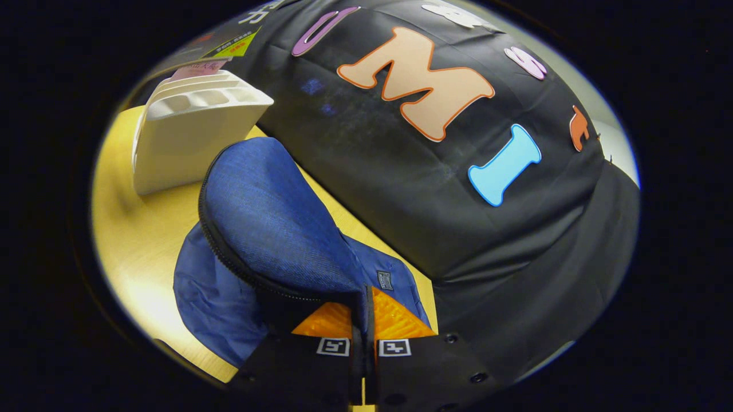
Report the depth value at pixel (489, 218). Use a full sentence. -> Pixel (489, 218) appears at a camera distance of 496 millimetres.
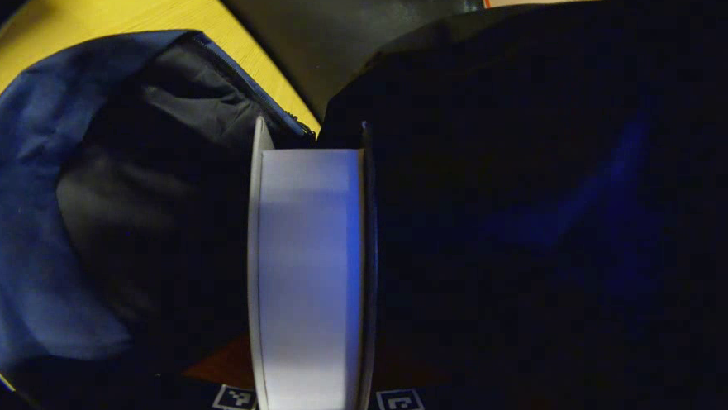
Report the depth value at the book at (310, 282). Use a full sentence. -> The book at (310, 282) appears at a camera distance of 61 millimetres.
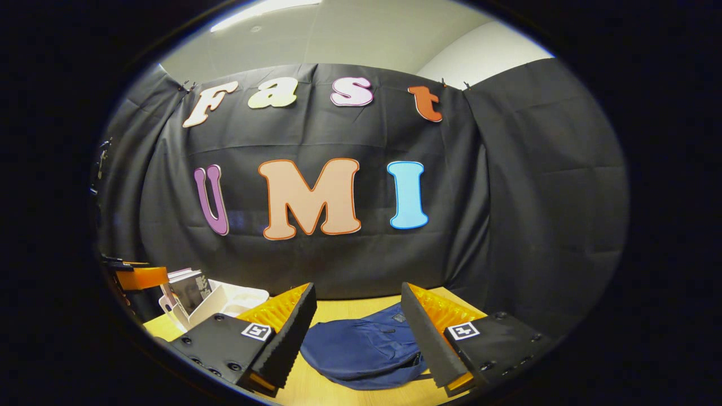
Report the depth value at pixel (462, 87). Use a full sentence. -> Pixel (462, 87) appears at a camera distance of 854 millimetres.
